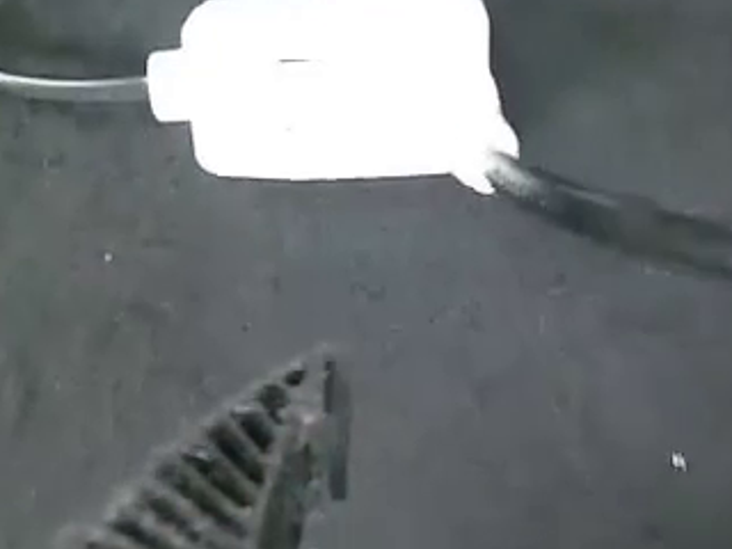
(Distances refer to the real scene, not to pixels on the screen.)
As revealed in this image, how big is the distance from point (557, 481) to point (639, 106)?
8.6 cm

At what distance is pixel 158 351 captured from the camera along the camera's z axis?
21.6cm

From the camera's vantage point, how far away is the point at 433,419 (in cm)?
21.9

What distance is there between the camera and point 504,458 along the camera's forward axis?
0.222 metres

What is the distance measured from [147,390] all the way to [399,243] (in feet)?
0.209

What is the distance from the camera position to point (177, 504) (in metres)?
0.101

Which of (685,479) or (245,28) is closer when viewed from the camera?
(245,28)

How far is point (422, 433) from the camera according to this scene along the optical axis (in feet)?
0.726

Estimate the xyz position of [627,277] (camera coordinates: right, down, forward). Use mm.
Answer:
(51, 1, 199)

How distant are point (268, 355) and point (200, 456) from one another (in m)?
0.108

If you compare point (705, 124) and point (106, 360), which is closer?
point (705, 124)

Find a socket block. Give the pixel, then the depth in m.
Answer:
(330, 78), 0.171 m

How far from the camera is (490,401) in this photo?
21.5 centimetres

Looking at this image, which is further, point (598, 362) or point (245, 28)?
point (598, 362)

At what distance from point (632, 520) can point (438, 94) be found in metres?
0.111

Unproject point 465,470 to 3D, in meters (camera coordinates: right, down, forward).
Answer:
(0.022, 0.042, 0.225)

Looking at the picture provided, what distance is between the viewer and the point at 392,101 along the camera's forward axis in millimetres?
172

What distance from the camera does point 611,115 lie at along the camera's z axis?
0.601 ft
